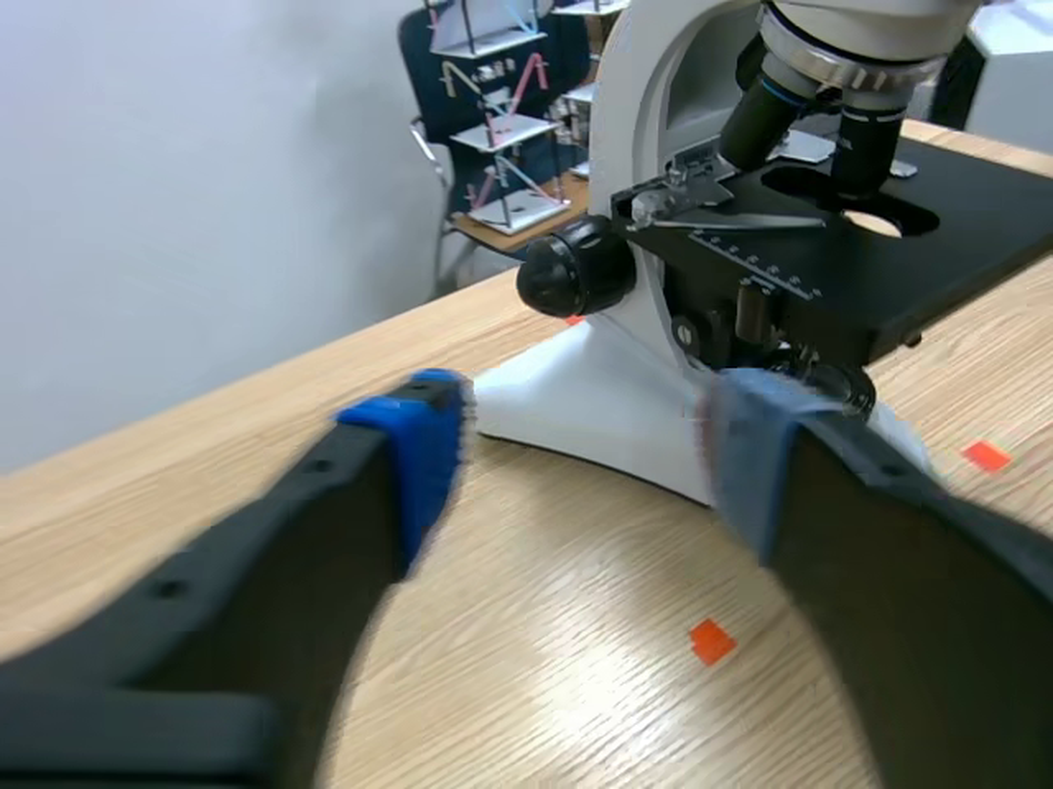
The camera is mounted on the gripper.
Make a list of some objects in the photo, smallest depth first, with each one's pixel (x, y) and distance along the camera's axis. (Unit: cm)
white microscope: [757, 198]; 27.4 cm
orange square sticker: [709, 641]; 32.4 cm
orange square sticker: [983, 454]; 39.0 cm
dark blue chair: [565, 50]; 133.0 cm

